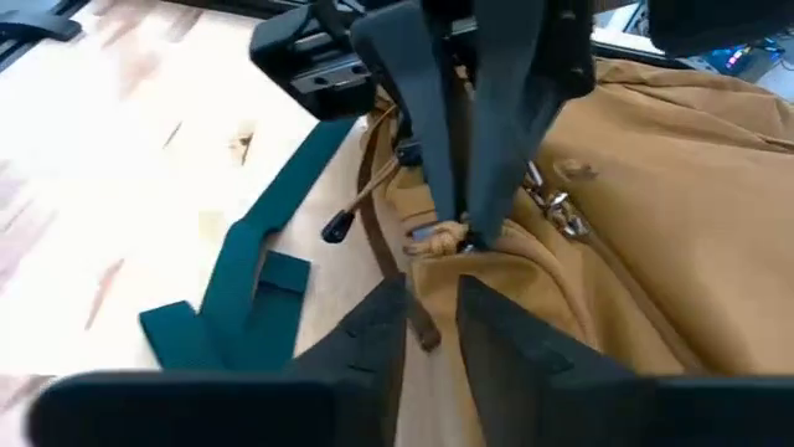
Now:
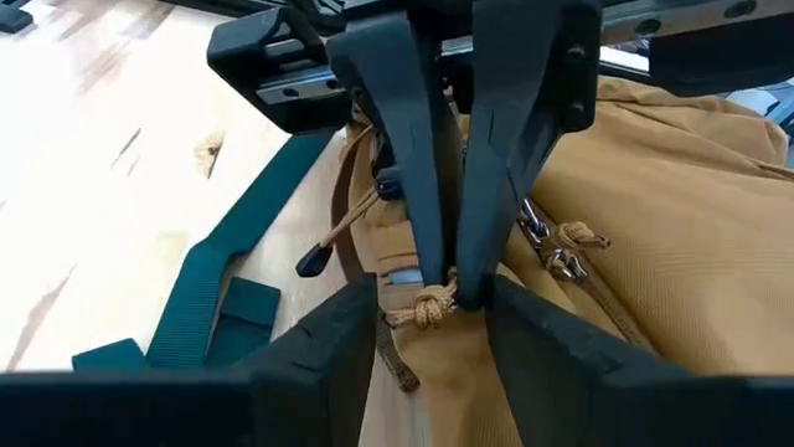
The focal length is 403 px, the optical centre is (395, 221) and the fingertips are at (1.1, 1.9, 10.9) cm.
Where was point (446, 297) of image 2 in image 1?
[459, 232]
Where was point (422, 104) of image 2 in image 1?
[434, 77]
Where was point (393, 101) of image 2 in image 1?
[409, 74]
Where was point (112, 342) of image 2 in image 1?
[169, 303]
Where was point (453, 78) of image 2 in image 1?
[461, 56]
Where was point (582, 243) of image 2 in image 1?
[583, 206]
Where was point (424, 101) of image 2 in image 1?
[437, 74]
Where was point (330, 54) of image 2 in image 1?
[354, 38]
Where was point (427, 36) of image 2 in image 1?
[437, 18]
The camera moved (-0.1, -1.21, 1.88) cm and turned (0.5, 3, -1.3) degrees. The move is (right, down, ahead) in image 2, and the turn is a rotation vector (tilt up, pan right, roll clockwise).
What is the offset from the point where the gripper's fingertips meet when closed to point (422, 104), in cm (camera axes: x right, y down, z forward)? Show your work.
In image 1: (434, 77)
Lens distortion: small
Without the rotation = (434, 77) rotated by (-0.5, -3, 1.3) degrees = (416, 82)
Parallax in y = 82 - 104 = -22 px
Pixels from centre = 82 - 221 = -139 px
Depth = (focal length * move down - pixels from centre * move ahead) / parallax = (403 * (-1.21) - (-139) * 1.88) / (-22) = (-487.63 - (-261.32)) / (-22) = -226.31 / (-22) = 10.3 cm
Right of the camera = (x - centre x) * depth / focal length = (422 - 395) * 10.3 / 403 = 0.7 cm
Down from the camera = (y - centre y) * depth / focal length = (104 - 221) * 10.3 / 403 = -3.0 cm
Offset = (right, down, depth) - fingertips = (0.7, -3.0, 10.3) - (1.1, 1.9, 10.9) = (-0.4, -4.9, -0.6) cm
Between the fingers? no
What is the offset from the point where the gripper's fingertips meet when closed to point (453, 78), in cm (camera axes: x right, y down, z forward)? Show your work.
In image 1: (461, 56)
Lens distortion: small, but there's too little parallax to triangulate reliably
Depth by eye ~ 12.8 cm
Right of the camera = (x - centre x) * depth / focal length = (453 - 395) * 12.8 / 403 = 1.8 cm
Down from the camera = (y - centre y) * depth / focal length = (78 - 221) * 12.8 / 403 = -4.5 cm
Offset = (right, down, depth) - fingertips = (1.8, -4.5, 12.8) - (1.1, 1.9, 10.9) = (0.7, -6.4, 1.9) cm
Between the fingers? no
